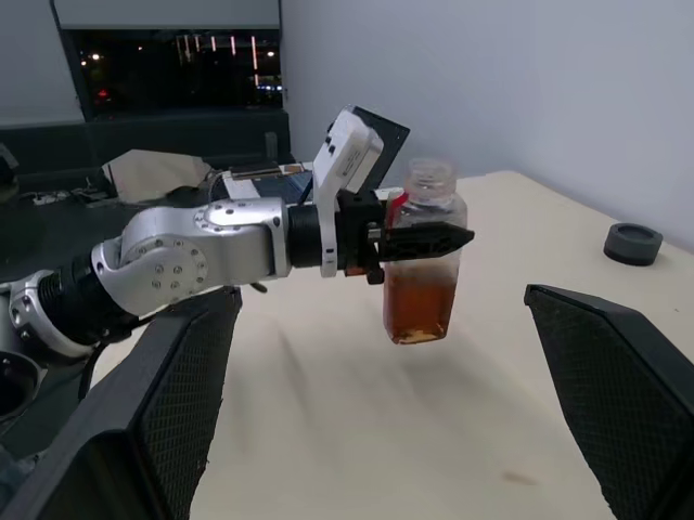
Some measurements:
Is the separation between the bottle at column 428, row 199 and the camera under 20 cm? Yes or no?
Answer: no
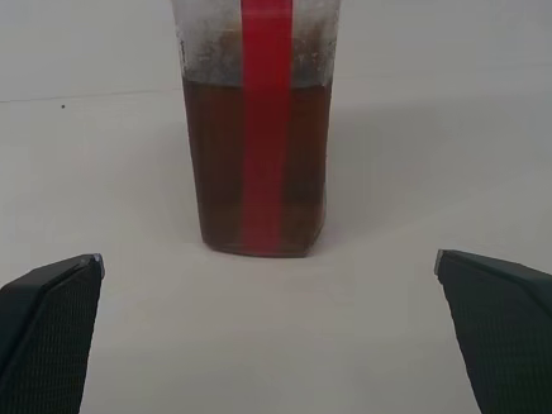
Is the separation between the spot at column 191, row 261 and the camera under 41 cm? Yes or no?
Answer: yes
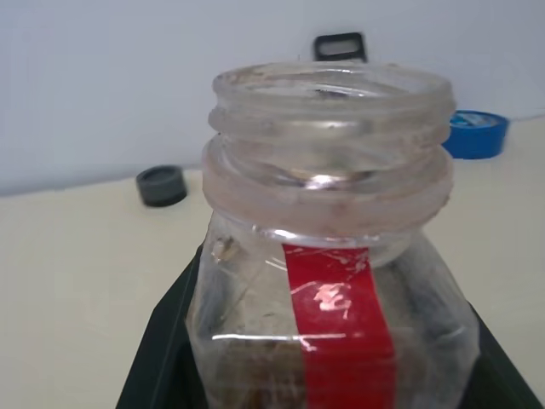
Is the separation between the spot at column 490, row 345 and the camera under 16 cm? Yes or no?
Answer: yes
